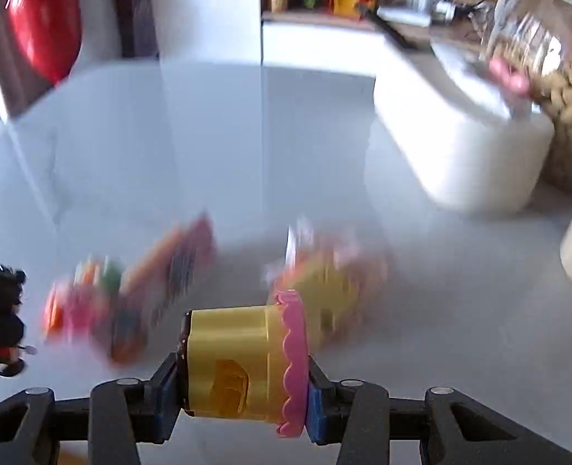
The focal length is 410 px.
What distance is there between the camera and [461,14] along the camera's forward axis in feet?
4.355

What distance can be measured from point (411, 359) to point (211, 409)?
217 millimetres

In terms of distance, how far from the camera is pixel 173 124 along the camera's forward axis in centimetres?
59.3

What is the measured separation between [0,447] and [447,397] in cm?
9.3

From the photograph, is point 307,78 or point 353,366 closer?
point 353,366

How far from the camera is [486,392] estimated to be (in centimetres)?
26.1

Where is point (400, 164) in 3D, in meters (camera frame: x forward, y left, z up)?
(0.472, -0.135, 0.081)

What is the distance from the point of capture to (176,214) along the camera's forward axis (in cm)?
43.2

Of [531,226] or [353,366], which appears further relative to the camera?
[531,226]

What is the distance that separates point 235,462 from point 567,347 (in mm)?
280

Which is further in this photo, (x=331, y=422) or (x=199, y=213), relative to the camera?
(x=199, y=213)

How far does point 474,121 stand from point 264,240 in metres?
0.224

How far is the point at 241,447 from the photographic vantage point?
248 mm

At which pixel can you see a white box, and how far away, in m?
(460, 153), 0.354 m

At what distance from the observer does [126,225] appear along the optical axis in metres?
0.428

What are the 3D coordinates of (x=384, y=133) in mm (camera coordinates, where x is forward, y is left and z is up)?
(527, -131, 131)

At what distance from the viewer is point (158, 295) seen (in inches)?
11.99

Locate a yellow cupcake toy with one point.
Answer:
(242, 363)

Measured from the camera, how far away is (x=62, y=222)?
0.443 meters
